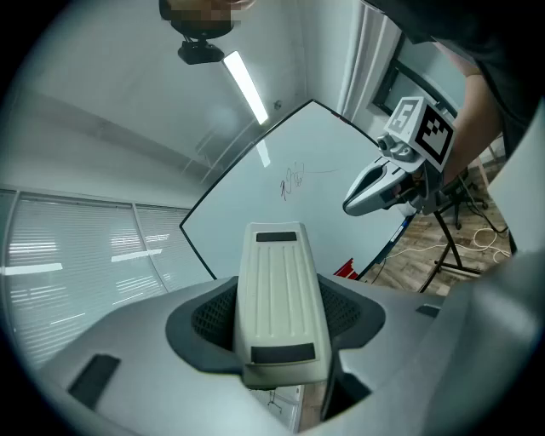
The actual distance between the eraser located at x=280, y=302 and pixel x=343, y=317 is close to 0.04 meters.
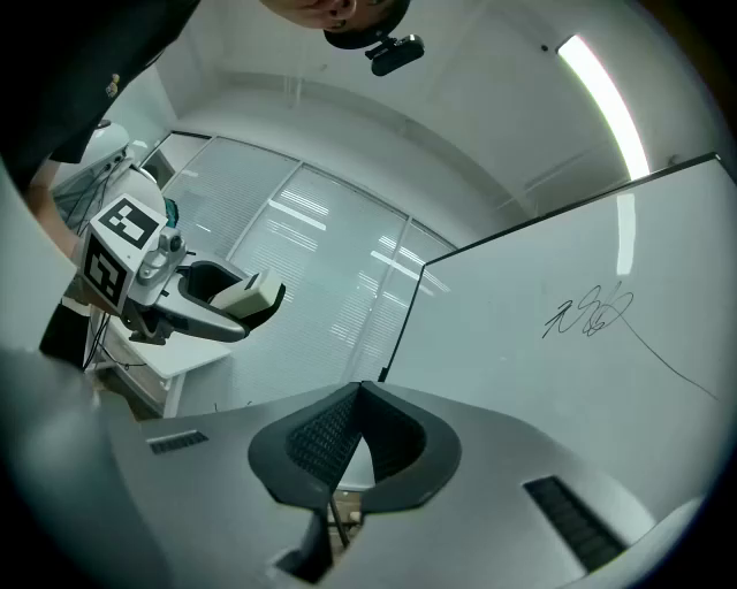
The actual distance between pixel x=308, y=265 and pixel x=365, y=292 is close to 0.40 meters.
